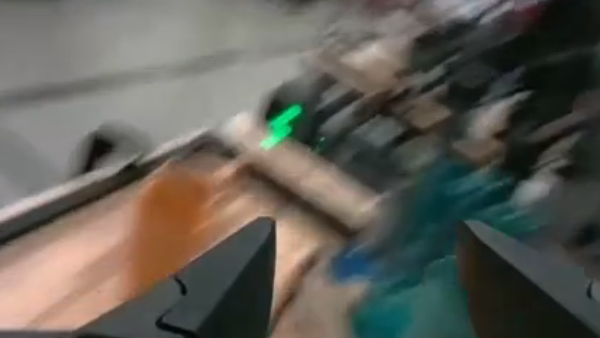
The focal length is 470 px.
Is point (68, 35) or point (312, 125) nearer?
point (312, 125)

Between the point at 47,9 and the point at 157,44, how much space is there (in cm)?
70.6

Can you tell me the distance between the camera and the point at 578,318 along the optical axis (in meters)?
0.060

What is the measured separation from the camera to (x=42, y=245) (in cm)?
52.7

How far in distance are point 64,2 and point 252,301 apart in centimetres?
385.2

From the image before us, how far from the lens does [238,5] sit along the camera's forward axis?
16.953 feet

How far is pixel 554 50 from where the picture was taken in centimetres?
45.4

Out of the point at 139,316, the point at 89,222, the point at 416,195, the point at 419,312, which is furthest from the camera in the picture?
the point at 89,222

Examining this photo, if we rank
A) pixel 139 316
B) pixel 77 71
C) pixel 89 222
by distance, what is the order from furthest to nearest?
pixel 77 71, pixel 89 222, pixel 139 316

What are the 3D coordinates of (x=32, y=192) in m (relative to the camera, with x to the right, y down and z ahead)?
(-0.984, 0.085, 1.795)

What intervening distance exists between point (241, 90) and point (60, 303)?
2.993 m

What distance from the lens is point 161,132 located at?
2.495 metres

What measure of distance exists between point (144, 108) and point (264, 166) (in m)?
1.985

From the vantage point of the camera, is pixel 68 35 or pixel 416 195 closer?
pixel 416 195

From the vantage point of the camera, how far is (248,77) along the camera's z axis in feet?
11.972

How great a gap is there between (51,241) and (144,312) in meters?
0.538

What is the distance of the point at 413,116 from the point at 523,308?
1659mm

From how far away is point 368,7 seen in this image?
5342mm

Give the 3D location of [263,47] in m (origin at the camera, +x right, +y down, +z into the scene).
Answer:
(-0.339, -1.141, 4.411)

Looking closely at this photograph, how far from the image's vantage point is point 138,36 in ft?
11.170

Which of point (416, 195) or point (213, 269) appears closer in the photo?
point (213, 269)

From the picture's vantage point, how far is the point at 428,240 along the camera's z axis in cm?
34.4

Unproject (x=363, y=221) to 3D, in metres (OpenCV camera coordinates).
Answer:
(0.113, 0.093, 0.835)
